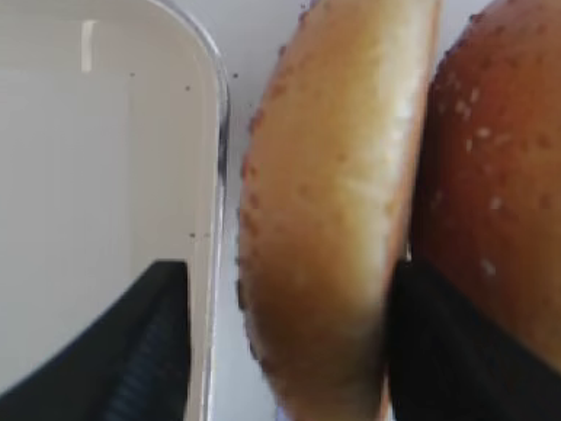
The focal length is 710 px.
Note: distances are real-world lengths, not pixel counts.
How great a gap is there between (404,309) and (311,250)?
1.9 centimetres

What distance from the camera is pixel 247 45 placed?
0.194 meters

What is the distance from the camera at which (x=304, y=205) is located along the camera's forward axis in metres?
0.100

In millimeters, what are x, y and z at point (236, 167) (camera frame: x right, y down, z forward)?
(-13, -12, 204)

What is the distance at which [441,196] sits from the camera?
0.419 feet

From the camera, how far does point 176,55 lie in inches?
7.72

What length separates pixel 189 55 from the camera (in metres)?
0.195

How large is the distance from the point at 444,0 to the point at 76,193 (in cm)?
11.9

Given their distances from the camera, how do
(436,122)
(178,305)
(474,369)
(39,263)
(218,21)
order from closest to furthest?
(474,369) < (178,305) < (436,122) < (218,21) < (39,263)

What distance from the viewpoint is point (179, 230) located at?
8.29 inches

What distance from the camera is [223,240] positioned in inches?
8.30

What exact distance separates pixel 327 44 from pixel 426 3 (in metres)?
0.017

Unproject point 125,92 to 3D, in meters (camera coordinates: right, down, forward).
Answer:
(-0.044, -0.034, 0.201)

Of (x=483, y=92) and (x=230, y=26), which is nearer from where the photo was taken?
(x=483, y=92)

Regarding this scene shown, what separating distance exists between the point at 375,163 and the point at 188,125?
111mm

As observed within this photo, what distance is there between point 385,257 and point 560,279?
0.092 feet

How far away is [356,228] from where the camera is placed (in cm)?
9.9

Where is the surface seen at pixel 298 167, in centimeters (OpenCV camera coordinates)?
(0.3, -0.6, 10.1)

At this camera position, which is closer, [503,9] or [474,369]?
[474,369]

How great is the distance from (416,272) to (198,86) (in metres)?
0.106

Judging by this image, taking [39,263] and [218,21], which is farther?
[39,263]

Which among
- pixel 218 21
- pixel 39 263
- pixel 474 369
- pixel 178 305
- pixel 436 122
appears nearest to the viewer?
pixel 474 369

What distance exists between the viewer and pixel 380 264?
101mm
